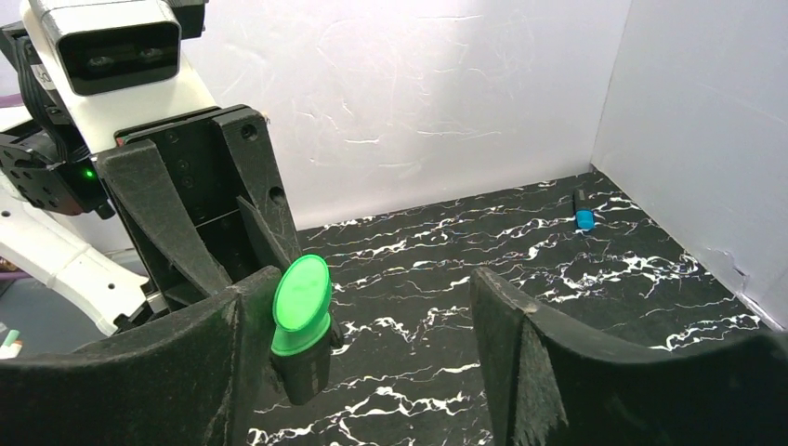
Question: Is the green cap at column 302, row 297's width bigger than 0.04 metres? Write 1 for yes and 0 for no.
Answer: 0

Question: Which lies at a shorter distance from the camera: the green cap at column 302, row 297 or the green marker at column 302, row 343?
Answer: green cap

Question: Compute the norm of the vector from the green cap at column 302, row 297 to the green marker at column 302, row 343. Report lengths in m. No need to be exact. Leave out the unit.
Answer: 0.03

